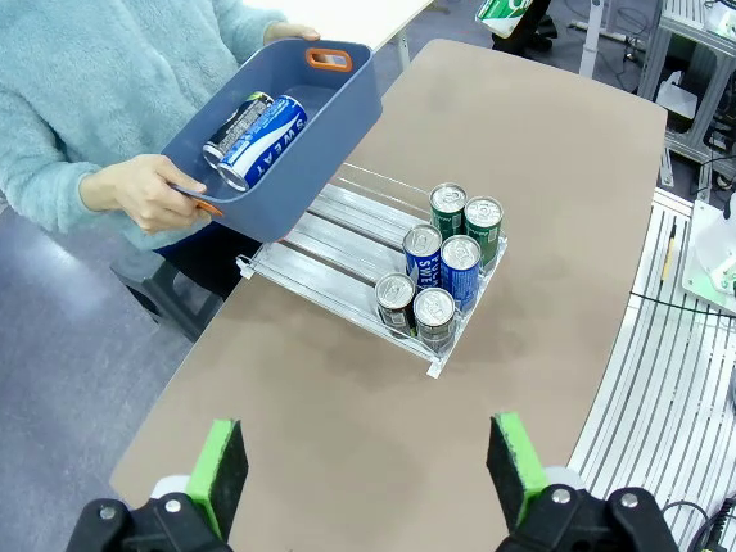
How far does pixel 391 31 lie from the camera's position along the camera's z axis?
1.102 m

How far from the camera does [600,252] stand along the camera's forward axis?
703 millimetres

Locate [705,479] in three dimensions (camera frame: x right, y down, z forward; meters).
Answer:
(0.599, 0.359, 0.604)

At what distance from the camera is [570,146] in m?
0.816

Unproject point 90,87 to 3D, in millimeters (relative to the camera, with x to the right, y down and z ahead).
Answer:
(-400, -273, 545)

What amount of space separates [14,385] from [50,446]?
1.436 feet

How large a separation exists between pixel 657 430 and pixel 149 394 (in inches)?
67.01

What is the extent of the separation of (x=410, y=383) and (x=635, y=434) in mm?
419

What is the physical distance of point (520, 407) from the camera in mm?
610

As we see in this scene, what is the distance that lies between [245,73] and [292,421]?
0.519m

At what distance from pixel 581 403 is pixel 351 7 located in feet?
3.938

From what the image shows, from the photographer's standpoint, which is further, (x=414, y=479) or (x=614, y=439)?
(x=614, y=439)

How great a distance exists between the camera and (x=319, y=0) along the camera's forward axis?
1252mm

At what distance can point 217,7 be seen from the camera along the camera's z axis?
70.4 centimetres

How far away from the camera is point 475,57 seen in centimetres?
98.5

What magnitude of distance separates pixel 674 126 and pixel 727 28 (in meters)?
0.644

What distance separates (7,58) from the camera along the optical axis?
1.457ft

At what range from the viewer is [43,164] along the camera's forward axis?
543 millimetres

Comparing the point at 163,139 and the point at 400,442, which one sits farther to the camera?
the point at 163,139

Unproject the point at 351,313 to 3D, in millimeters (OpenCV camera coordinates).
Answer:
(-26, 59, 713)

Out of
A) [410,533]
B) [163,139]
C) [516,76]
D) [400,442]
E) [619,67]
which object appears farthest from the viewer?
[619,67]

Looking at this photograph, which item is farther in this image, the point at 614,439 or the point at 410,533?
the point at 614,439

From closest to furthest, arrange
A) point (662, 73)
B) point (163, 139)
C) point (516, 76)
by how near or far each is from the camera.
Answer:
point (163, 139)
point (516, 76)
point (662, 73)
